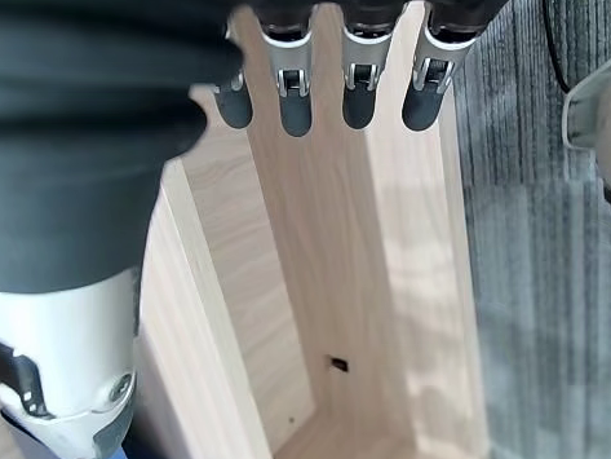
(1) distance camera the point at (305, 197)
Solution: 67.7 centimetres
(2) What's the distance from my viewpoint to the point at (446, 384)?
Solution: 67.1 centimetres
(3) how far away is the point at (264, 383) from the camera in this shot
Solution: 76.3 centimetres
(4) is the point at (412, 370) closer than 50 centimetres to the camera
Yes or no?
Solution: No
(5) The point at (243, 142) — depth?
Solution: 69.3 centimetres
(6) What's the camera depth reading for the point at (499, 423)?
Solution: 72.4 centimetres
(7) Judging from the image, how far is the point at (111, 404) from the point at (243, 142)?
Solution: 64.3 centimetres
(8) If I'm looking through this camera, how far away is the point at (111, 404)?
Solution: 8.1 centimetres
